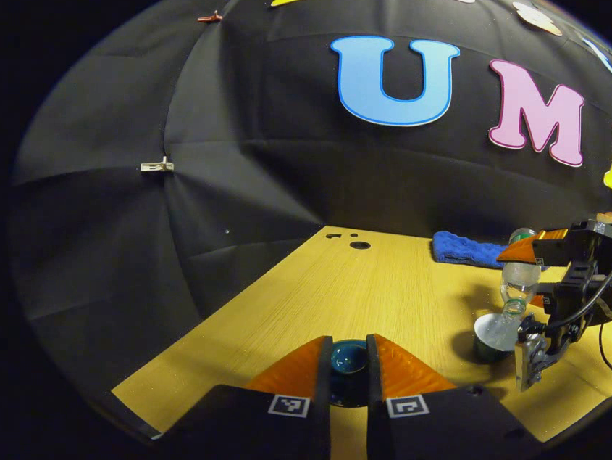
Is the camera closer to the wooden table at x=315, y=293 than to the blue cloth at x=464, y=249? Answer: Yes.
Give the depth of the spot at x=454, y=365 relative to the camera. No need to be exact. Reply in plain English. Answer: The picture puts the spot at x=454, y=365 at a depth of 18 centimetres.
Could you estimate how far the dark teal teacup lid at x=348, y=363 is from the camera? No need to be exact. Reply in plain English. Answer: By my estimate, the dark teal teacup lid at x=348, y=363 is 11 centimetres from the camera.
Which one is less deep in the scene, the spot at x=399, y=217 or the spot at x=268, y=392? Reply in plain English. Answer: Between the spot at x=399, y=217 and the spot at x=268, y=392, the lens is nearest to the spot at x=268, y=392.
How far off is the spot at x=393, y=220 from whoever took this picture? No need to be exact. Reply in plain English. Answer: The distance from the camera to the spot at x=393, y=220 is 62 centimetres.
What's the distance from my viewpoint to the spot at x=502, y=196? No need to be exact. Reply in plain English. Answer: The distance between the lens and the spot at x=502, y=196 is 45 centimetres.
